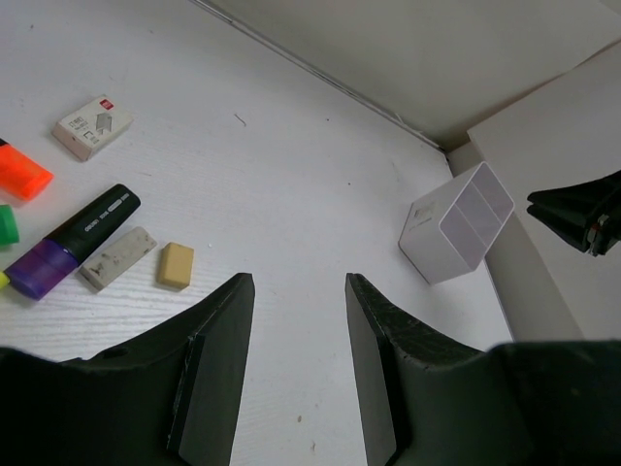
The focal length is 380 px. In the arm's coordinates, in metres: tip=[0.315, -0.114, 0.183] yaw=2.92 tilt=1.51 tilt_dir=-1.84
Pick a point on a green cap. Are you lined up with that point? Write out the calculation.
Green cap: at (10, 233)
Where the gripper would land if it went straight down: (135, 373)
Error right in the picture ≈ -0.100 m
Error up in the picture ≈ 0.062 m
Picture right, in the arm's axes = (cos(yaw), sin(yaw)) = (cos(2.92), sin(2.92)) = (-0.976, 0.220)
Picture up, in the arm's axes = (-sin(yaw), cos(yaw)) = (-0.220, -0.976)
Move = error right * picture right + error up * picture up = -0.100 * (-0.976, 0.220) + 0.062 * (-0.220, -0.976) = (0.084, -0.083) m
New position = tip + move = (0.315, -0.114) + (0.084, -0.083) = (0.399, -0.197) m
Distance to move = sqrt(0.084^2 + (-0.083)^2) = 0.118 m
Lined up (within 0.02 m)? 0.118 >= 0.02, so no
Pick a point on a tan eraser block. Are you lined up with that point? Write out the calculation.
Tan eraser block: at (178, 257)
Where the gripper would land if it went straight down: (135, 373)
Error right in the picture ≈ 0.006 m
Error up in the picture ≈ 0.088 m
Picture right, in the arm's axes = (cos(yaw), sin(yaw)) = (cos(2.92), sin(2.92)) = (-0.976, 0.220)
Picture up, in the arm's axes = (-sin(yaw), cos(yaw)) = (-0.220, -0.976)
Move = error right * picture right + error up * picture up = 0.006 * (-0.976, 0.220) + 0.088 * (-0.220, -0.976) = (-0.025, -0.085) m
New position = tip + move = (0.315, -0.114) + (-0.025, -0.085) = (0.290, -0.199) m
Distance to move = sqrt((-0.025)^2 + (-0.085)^2) = 0.089 m
Lined up (within 0.02 m)? 0.089 >= 0.02, so no
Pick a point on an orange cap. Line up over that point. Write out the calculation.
Orange cap: at (24, 179)
Where the gripper would land if it went straight down: (135, 373)
Error right in the picture ≈ -0.107 m
Error up in the picture ≈ 0.101 m
Picture right, in the arm's axes = (cos(yaw), sin(yaw)) = (cos(2.92), sin(2.92)) = (-0.976, 0.220)
Picture up, in the arm's axes = (-sin(yaw), cos(yaw)) = (-0.220, -0.976)
Move = error right * picture right + error up * picture up = -0.107 * (-0.976, 0.220) + 0.101 * (-0.220, -0.976) = (0.082, -0.122) m
New position = tip + move = (0.315, -0.114) + (0.082, -0.122) = (0.397, -0.236) m
Distance to move = sqrt(0.082^2 + (-0.122)^2) = 0.147 m
Lined up before the move (within 0.02 m)? 0.147 >= 0.02, so no
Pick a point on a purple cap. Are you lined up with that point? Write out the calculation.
Purple cap: at (49, 262)
Where the gripper would land if it went straight down: (135, 373)
Error right in the picture ≈ -0.075 m
Error up in the picture ≈ 0.050 m
Picture right, in the arm's axes = (cos(yaw), sin(yaw)) = (cos(2.92), sin(2.92)) = (-0.976, 0.220)
Picture up, in the arm's axes = (-sin(yaw), cos(yaw)) = (-0.220, -0.976)
Move = error right * picture right + error up * picture up = -0.075 * (-0.976, 0.220) + 0.050 * (-0.220, -0.976) = (0.062, -0.065) m
New position = tip + move = (0.315, -0.114) + (0.062, -0.065) = (0.377, -0.179) m
Distance to move = sqrt(0.062^2 + (-0.065)^2) = 0.090 m
Lined up (within 0.02 m)? 0.090 >= 0.02, so no
